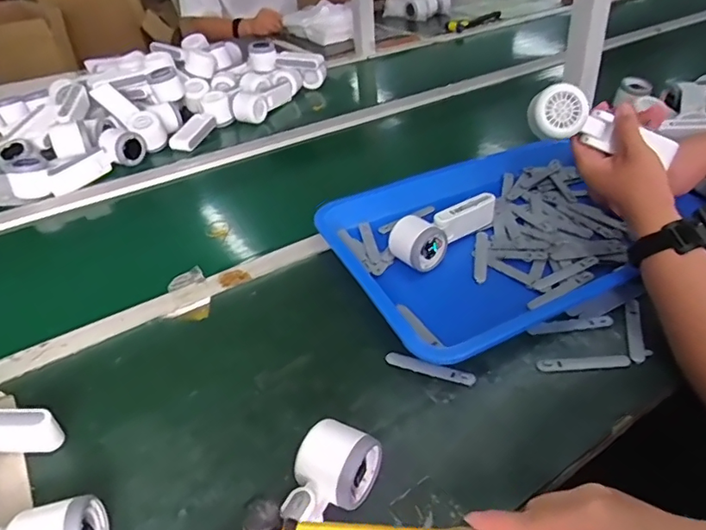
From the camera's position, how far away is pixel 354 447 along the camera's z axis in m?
0.436

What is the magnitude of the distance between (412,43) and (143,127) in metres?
0.843

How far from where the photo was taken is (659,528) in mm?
307

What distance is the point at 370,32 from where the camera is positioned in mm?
1384

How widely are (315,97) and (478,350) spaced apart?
0.892 meters

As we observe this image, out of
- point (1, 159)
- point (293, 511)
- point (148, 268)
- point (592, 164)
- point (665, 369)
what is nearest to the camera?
point (293, 511)

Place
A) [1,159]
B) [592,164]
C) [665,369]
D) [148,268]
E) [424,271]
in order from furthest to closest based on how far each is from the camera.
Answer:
[148,268], [1,159], [424,271], [592,164], [665,369]

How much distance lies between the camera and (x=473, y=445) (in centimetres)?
48.3

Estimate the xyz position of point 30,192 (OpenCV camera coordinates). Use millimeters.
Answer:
(-510, -116, 894)

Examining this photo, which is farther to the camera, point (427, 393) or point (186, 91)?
point (186, 91)

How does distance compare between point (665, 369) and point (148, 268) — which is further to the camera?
point (148, 268)

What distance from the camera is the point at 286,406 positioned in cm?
52.7

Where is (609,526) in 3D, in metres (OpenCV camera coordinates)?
(0.152, 0.155, 0.305)

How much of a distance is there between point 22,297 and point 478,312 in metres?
0.748

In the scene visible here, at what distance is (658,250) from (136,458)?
54.6 centimetres

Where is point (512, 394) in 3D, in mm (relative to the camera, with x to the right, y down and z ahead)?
(158, 129, 519)

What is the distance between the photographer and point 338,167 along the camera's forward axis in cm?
190.7

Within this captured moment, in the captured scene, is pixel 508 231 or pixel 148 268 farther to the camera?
pixel 148 268

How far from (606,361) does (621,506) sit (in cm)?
25.3

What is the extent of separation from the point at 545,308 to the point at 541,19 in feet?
4.859

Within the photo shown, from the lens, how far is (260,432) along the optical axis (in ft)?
1.674

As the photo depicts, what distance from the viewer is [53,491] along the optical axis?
0.489 meters

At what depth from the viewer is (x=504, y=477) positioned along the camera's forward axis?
1.511 feet
